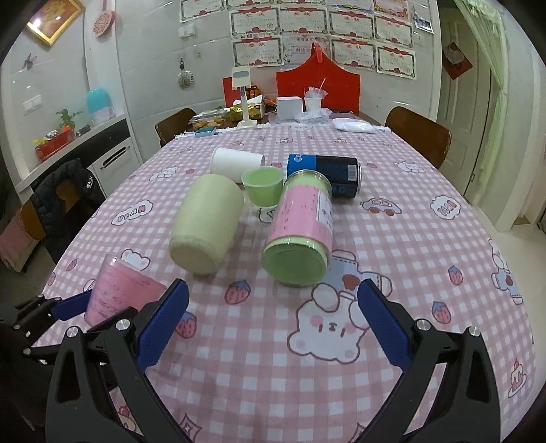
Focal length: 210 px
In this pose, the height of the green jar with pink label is 2.6 inches.
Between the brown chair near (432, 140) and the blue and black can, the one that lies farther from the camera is the brown chair.
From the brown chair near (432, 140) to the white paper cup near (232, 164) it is 27.7 inches.
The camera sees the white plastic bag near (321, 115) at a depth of 26.3 inches.
